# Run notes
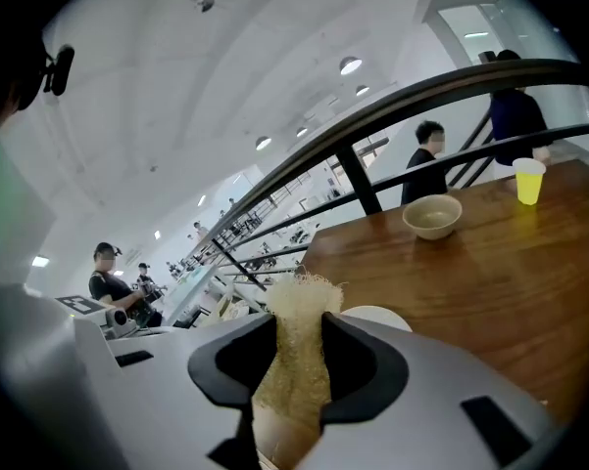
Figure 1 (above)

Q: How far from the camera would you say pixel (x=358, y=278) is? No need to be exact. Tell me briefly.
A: Roughly 28 centimetres.
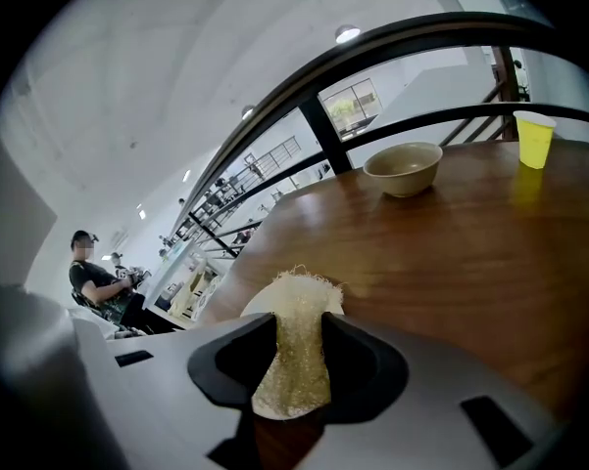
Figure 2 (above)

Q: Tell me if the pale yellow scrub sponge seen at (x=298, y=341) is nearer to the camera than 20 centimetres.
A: yes
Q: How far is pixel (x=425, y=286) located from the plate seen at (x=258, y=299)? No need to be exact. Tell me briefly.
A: Just about 17 centimetres.
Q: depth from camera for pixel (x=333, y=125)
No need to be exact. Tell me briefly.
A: Approximately 35 centimetres.
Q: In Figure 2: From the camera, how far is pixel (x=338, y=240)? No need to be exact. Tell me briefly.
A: 20 centimetres, roughly.
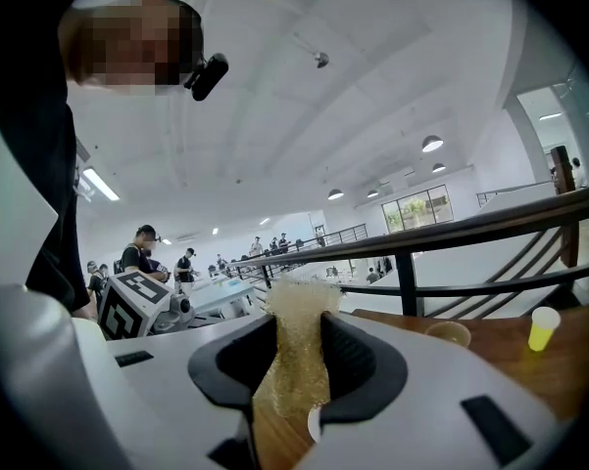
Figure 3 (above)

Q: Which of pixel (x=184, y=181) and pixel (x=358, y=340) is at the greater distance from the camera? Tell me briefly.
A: I'd go with pixel (x=184, y=181).
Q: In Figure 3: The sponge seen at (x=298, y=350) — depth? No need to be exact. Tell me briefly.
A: It's about 9 centimetres away.
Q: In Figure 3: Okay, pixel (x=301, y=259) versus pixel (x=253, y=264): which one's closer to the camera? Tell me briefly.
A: Pixel (x=301, y=259), I think.
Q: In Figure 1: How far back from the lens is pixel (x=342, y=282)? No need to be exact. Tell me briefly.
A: Close to 30 centimetres.
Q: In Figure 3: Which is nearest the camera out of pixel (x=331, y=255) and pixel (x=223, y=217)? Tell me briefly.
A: Pixel (x=331, y=255) is closest.
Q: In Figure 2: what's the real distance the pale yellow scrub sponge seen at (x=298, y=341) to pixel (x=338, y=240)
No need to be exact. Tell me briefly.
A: Estimated: 14 centimetres.
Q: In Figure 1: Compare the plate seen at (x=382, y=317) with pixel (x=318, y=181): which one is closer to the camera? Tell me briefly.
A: The plate seen at (x=382, y=317) sits closer.
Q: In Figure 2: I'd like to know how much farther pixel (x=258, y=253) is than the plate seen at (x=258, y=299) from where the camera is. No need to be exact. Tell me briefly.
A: That's about 14 centimetres.
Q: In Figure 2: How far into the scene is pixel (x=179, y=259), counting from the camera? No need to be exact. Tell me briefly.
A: Roughly 119 centimetres from the viewpoint.
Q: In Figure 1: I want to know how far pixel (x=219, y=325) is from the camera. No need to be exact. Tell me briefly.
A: I'd estimate 7 centimetres.
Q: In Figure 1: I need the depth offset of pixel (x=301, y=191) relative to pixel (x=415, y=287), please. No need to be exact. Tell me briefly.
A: 551 centimetres behind.
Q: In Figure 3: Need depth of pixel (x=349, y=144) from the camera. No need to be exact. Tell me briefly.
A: 352 centimetres or so.
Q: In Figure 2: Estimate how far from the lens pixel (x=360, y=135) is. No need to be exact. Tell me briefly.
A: Estimated at 34 centimetres.
